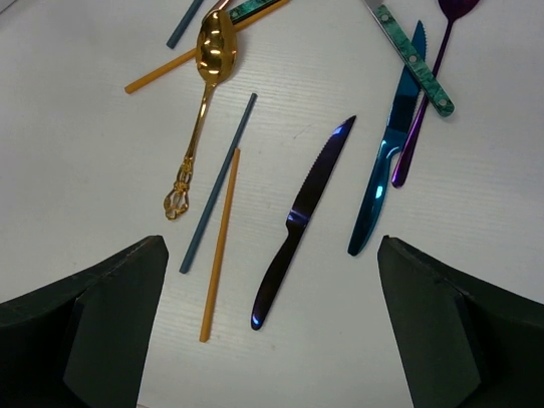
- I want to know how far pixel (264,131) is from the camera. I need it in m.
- 0.371 metres
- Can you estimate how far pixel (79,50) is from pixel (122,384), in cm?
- 41.0 centimetres
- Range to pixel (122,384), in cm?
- 11.0 centimetres
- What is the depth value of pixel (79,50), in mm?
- 416 millimetres
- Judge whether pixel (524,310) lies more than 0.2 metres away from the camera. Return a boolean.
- false
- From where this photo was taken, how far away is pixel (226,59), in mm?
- 362 millimetres
